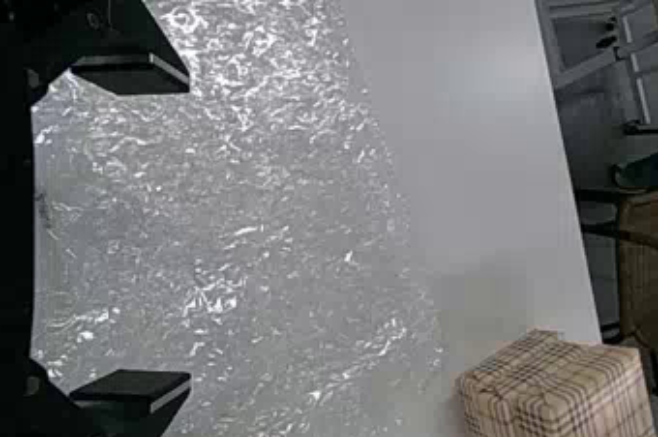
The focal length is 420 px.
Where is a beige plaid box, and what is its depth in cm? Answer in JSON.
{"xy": [554, 395], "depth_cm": 26.5}
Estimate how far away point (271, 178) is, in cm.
24.4
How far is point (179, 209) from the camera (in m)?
0.22
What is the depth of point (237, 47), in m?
0.23
